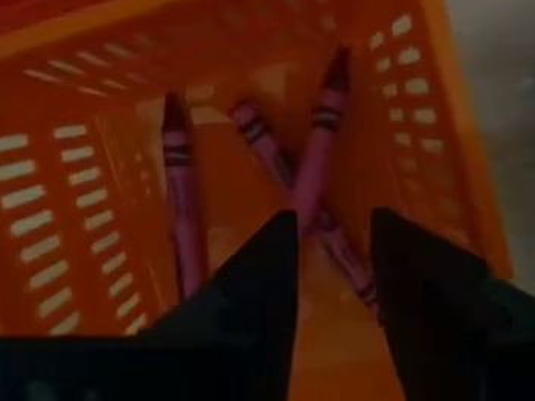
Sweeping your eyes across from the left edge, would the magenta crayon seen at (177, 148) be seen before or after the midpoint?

before

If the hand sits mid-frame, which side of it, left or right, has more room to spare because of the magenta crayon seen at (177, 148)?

right

